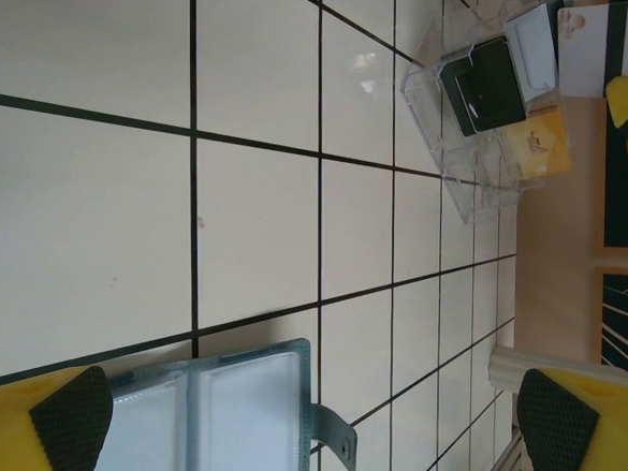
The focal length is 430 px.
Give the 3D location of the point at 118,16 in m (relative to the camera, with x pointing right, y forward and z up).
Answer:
(-0.083, 0.177, 0.093)

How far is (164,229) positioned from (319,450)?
196mm

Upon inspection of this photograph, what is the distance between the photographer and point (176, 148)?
0.659 ft

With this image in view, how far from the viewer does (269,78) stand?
24.6cm

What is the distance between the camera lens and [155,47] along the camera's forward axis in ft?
0.624

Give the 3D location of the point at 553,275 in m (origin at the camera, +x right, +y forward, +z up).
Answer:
(0.390, 0.692, -0.065)

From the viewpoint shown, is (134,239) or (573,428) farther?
(134,239)

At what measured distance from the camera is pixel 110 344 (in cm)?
17.9

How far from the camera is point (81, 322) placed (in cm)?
17.0

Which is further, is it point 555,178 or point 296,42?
point 555,178

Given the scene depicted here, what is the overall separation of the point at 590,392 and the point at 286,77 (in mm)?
229

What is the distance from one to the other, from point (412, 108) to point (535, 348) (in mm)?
530

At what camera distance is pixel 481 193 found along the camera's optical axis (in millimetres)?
515

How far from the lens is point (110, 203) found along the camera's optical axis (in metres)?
0.177

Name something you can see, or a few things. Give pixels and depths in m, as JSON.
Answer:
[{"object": "card holder", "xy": [207, 424], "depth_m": 0.200}, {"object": "yellow-orange card", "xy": [536, 146], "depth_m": 0.434}]

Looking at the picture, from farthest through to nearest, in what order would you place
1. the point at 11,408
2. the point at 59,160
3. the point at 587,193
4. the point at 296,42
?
the point at 587,193, the point at 296,42, the point at 59,160, the point at 11,408

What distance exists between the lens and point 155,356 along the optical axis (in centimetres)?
19.6

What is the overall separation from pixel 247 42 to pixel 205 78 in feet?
0.126
